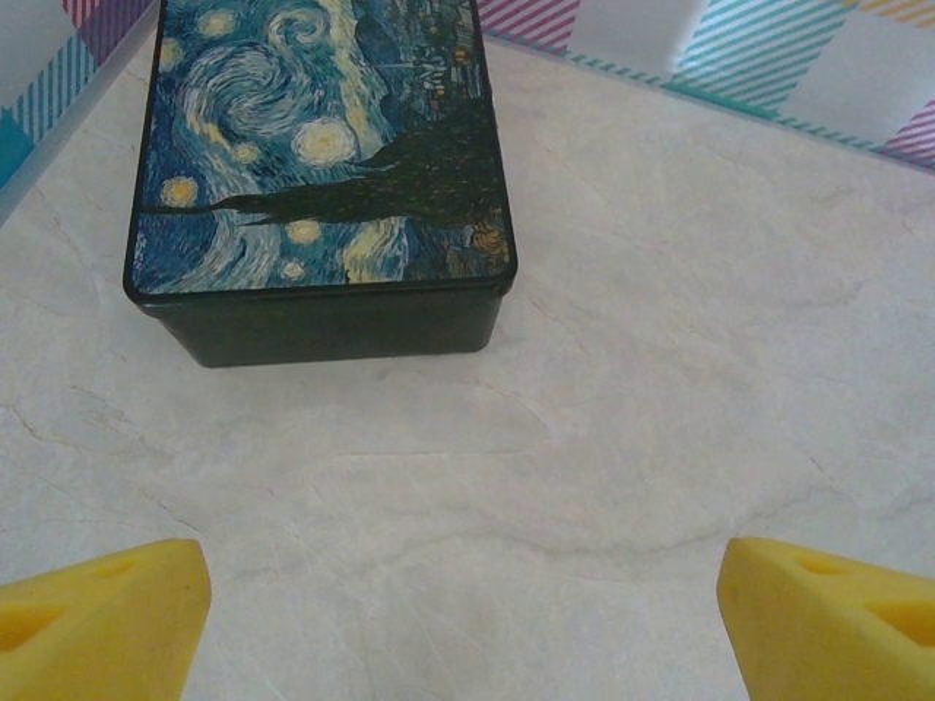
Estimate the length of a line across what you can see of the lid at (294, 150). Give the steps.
Actual size ≈ 17.6 cm
Edges: (142, 150), (498, 150)
Size in the image = 498 − 142 = 356 px
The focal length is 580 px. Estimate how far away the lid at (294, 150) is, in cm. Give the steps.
Depth = focal length × actual size ÷ size in the image = 580 × 17.6 ÷ 356 = 28.7 cm
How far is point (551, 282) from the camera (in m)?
0.367
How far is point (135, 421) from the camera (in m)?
0.313
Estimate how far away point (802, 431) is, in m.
0.341
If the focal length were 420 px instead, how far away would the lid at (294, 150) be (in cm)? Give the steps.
Depth = focal length × actual size ÷ size in the image = 420 × 17.6 ÷ 356 = 20.8 cm
